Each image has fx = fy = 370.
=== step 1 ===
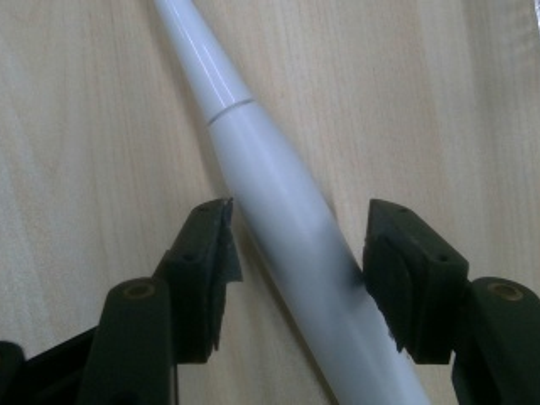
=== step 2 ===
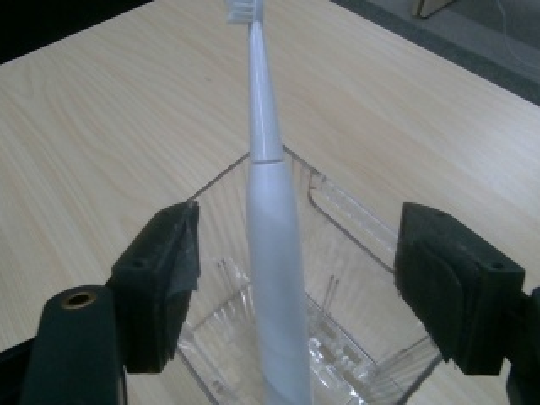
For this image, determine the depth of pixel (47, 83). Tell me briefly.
Maybe 38.9 cm.
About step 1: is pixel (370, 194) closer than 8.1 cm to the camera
no
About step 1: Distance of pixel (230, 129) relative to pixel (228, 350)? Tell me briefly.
~7.3 cm
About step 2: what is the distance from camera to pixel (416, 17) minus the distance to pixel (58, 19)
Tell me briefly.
By about 118.2 cm.
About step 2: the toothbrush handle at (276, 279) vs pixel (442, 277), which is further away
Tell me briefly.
The toothbrush handle at (276, 279) is the farther one.
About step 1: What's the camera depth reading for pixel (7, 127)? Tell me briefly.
The camera is 11.1 cm from pixel (7, 127).
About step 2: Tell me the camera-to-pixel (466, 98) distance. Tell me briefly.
It's about 35.8 cm away.
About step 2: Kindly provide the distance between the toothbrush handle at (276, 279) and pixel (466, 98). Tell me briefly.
About 30.8 cm, straight-line.
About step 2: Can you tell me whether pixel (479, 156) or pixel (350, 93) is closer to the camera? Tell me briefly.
Pixel (479, 156), I think.
